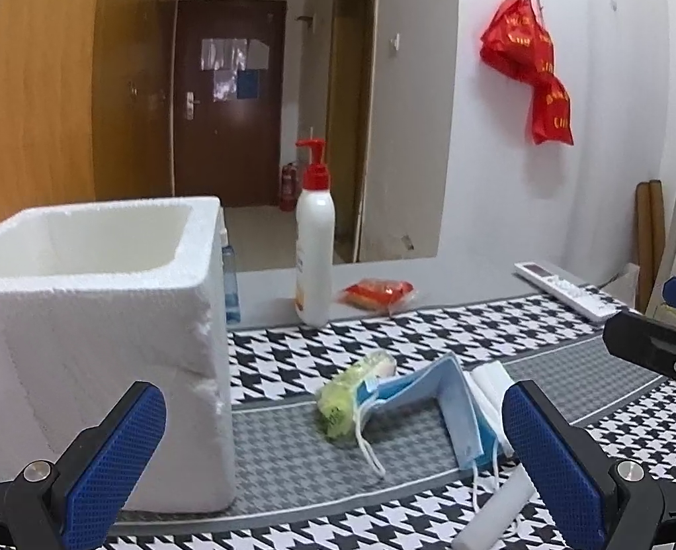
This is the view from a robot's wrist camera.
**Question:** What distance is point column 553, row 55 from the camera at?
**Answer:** 4.2ft

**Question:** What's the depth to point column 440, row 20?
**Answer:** 4.4ft

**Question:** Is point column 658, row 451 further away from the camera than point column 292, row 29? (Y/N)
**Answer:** N

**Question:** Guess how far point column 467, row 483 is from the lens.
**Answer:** 0.8ft

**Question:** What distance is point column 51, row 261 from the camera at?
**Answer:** 0.9ft

